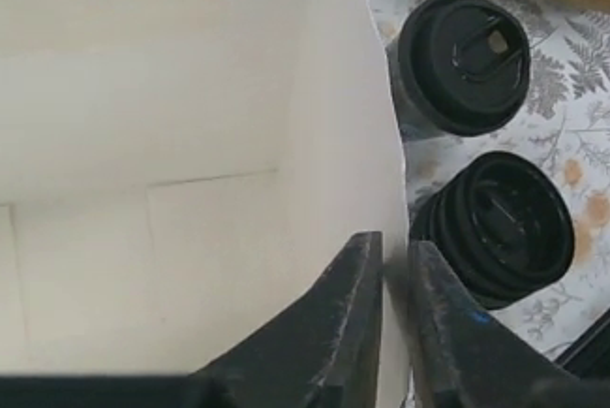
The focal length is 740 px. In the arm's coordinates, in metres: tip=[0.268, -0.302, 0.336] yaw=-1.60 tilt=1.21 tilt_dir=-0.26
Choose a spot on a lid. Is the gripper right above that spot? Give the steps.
Lid: at (462, 47)
Going straight down, the gripper lands at: (108, 324)
Error right in the picture ≈ 0.158 m
Error up in the picture ≈ 0.158 m
Picture right, in the arm's axes = (cos(yaw), sin(yaw)) = (cos(-1.60), sin(-1.60)) = (-0.029, -1.000)
Picture up, in the arm's axes = (-sin(yaw), cos(yaw)) = (1.000, -0.029)
Move = error right · picture right + error up · picture up = 0.158 · (-0.029, -1.000) + 0.158 · (1.000, -0.029) = (0.153, -0.163) m
Target = tip + move = (0.268, -0.302) + (0.153, -0.163) = (0.421, -0.465) m
Length of the move = √(0.153² + (-0.163)²) = 0.224 m
Lined up (within 0.02 m)? 0.224 ≥ 0.02, so no
